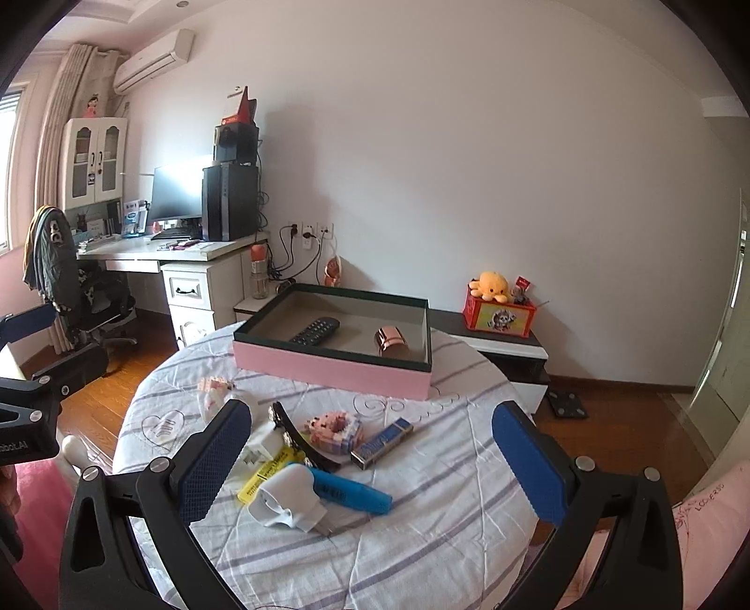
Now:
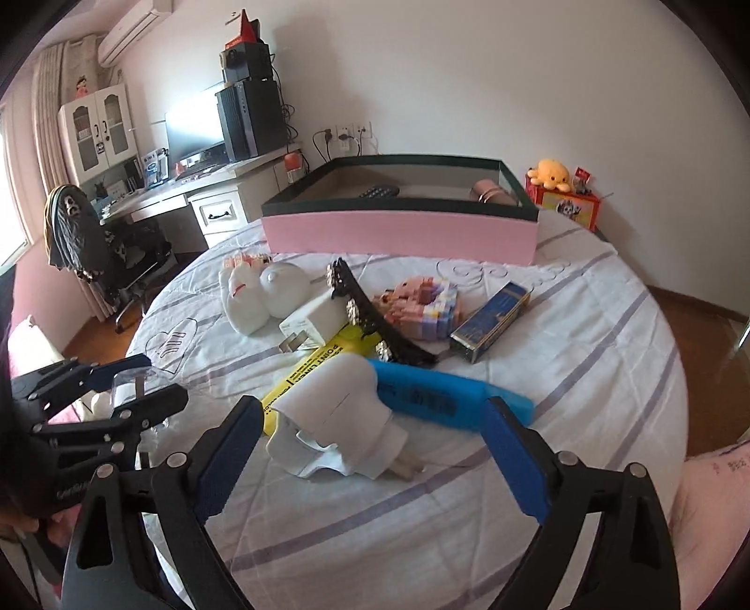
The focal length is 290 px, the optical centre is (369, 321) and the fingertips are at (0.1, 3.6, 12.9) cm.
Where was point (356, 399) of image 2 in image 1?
[303, 489]
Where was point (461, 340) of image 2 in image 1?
[356, 456]
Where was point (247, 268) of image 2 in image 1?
[216, 392]
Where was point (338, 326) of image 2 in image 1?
[280, 447]
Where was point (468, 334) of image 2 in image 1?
[362, 453]
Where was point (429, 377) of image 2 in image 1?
[331, 478]
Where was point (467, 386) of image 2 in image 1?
[352, 486]
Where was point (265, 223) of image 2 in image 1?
[234, 346]
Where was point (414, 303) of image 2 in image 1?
[329, 430]
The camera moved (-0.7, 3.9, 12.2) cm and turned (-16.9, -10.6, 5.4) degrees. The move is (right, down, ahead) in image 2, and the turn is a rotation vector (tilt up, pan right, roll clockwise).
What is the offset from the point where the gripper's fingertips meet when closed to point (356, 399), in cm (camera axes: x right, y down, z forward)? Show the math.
Same point in image 1: (303, 489)
Lens distortion: too large to triangulate
Estimated depth ~ 11.9 cm
Right of the camera = (x - centre x) * depth / focal length = (356 - 369) * 11.9 / 290 = -0.5 cm
Down from the camera = (y - centre y) * depth / focal length = (399 - 321) * 11.9 / 290 = 3.2 cm
Offset = (right, down, depth) - fingertips = (-0.5, 3.2, 11.9) - (0.1, 3.6, 12.9) = (-0.6, -0.4, -1.0) cm
Between the fingers? yes
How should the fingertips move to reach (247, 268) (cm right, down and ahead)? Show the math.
Same point in image 1: (216, 392)
Lens distortion: too large to triangulate
Estimated depth ~ 20.2 cm
Right of the camera ~ -9.1 cm
Down from the camera ~ -4.0 cm
Offset = (right, down, depth) - fingertips = (-9.1, -4.0, 20.2) - (0.1, 3.6, 12.9) = (-9.2, -7.6, 7.3) cm
Between the fingers? no
